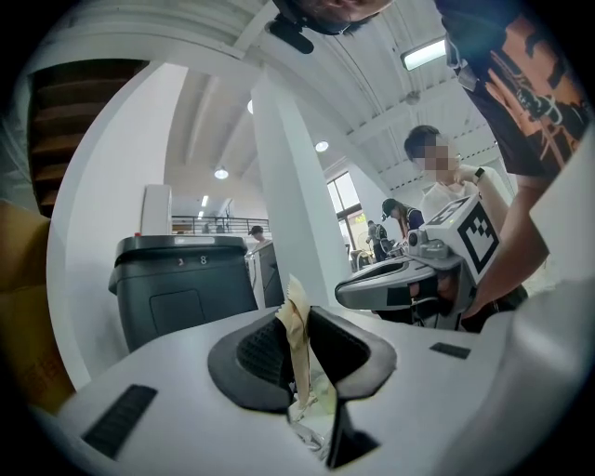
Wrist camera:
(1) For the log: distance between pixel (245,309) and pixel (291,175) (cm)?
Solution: 58.0
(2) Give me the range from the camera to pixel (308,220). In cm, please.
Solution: 48.8
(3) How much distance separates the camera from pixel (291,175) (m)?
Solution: 0.532
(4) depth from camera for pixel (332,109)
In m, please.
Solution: 1.425
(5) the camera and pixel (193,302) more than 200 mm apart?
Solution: yes
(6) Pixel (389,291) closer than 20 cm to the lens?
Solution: yes
